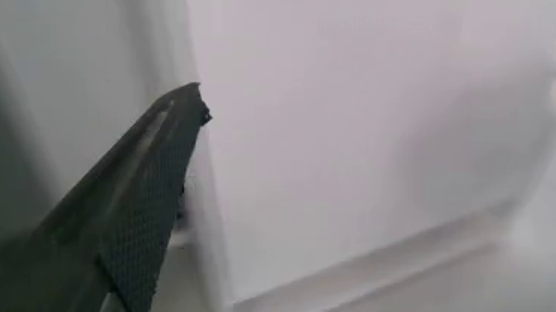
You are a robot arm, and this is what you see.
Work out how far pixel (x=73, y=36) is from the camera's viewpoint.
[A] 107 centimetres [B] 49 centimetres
B
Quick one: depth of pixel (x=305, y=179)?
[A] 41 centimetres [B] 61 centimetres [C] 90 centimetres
A
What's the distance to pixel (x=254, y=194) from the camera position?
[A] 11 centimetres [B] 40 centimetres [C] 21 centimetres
B
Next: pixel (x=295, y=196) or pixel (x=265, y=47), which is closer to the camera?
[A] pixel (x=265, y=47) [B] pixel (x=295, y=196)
A
